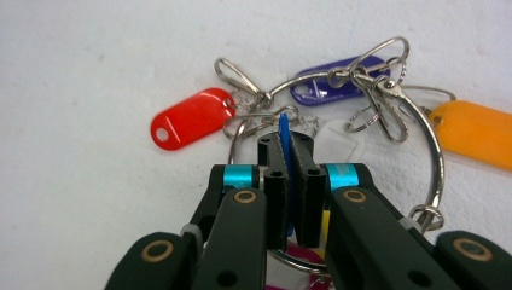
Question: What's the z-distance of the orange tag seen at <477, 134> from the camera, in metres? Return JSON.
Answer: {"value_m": 0.107}

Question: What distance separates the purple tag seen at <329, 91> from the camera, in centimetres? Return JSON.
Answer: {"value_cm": 12.8}

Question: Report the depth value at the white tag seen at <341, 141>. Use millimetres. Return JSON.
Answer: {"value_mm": 126}

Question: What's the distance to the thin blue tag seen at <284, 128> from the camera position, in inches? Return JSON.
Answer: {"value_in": 4.2}

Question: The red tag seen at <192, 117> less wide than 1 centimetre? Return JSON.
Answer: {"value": false}

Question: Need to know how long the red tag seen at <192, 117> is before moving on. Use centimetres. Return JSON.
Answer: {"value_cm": 4.7}

